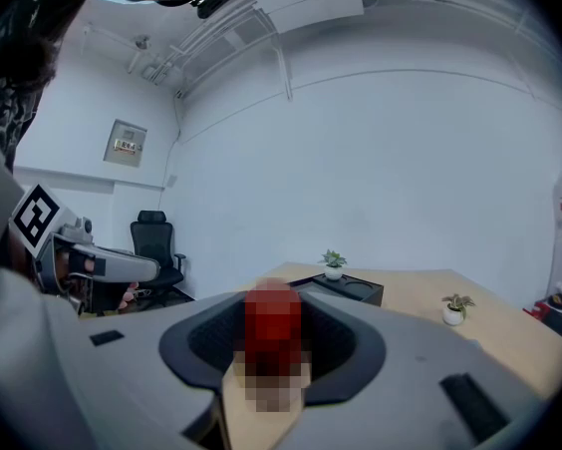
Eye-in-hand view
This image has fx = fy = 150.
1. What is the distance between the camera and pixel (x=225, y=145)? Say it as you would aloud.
One hundred thirty-two centimetres
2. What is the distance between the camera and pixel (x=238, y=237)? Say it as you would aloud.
One hundred twenty-three centimetres
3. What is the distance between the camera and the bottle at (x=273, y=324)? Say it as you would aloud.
Eight centimetres
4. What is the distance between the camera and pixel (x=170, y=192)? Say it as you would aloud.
One hundred seventy-seven centimetres
